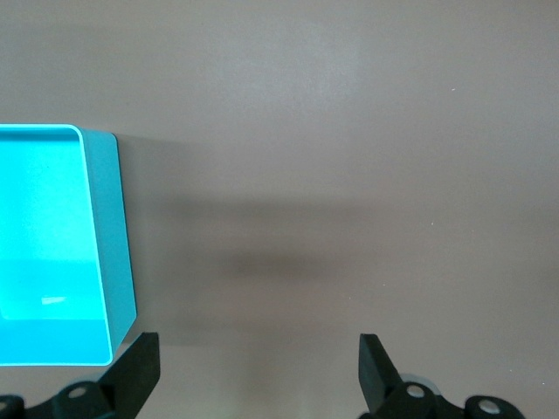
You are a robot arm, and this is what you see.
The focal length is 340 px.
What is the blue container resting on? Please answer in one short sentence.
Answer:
The blue container is resting on a plain grey surface.
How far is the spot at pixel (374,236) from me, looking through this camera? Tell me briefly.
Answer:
The depth of the spot at pixel (374,236) is 52.1 cm.
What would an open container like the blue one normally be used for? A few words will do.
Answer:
Holding or storing items
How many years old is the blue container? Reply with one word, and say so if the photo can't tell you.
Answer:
Unknown
